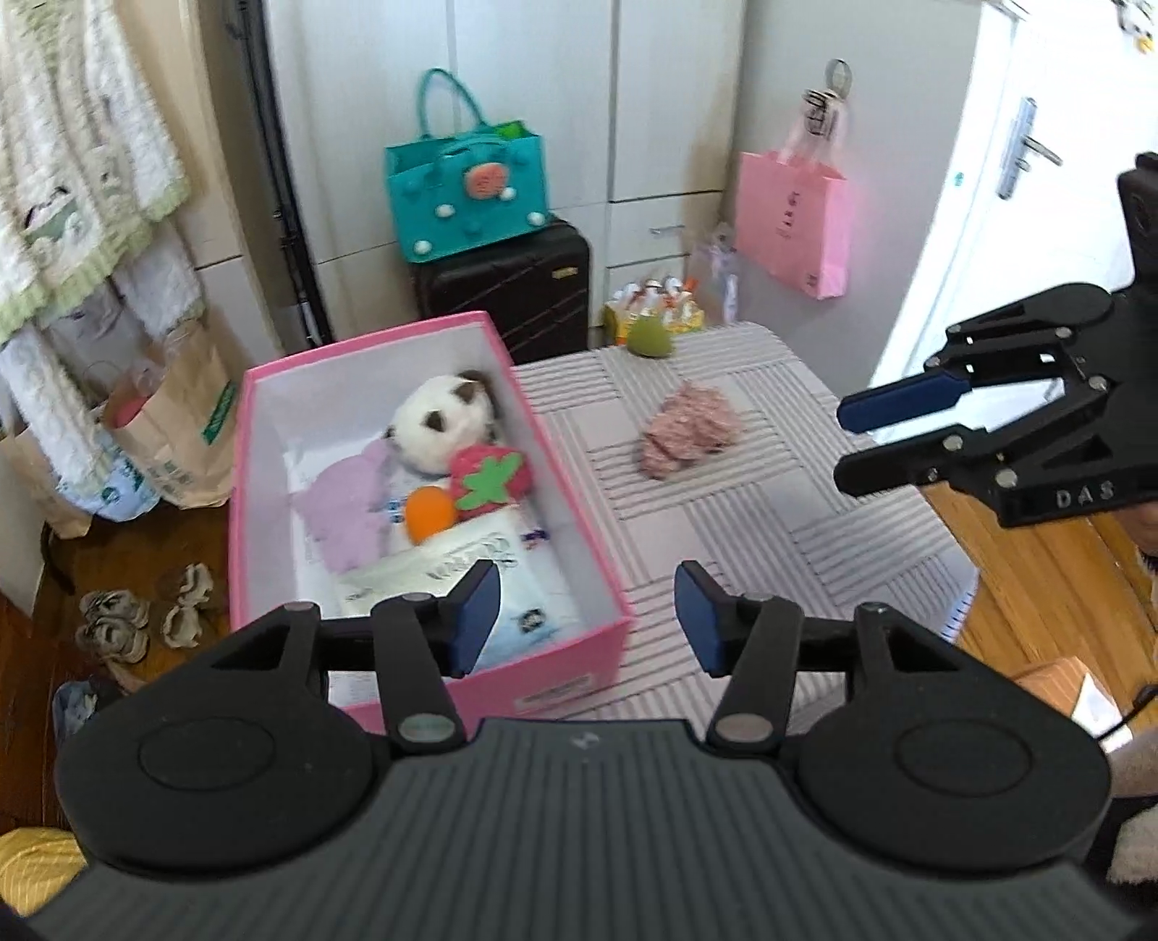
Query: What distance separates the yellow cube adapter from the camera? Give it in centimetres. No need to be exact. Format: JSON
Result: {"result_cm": null}
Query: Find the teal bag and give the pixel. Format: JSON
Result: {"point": [467, 195]}
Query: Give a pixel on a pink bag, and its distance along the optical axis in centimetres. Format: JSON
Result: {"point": [792, 216], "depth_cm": 100}
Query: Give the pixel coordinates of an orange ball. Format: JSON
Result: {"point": [429, 509]}
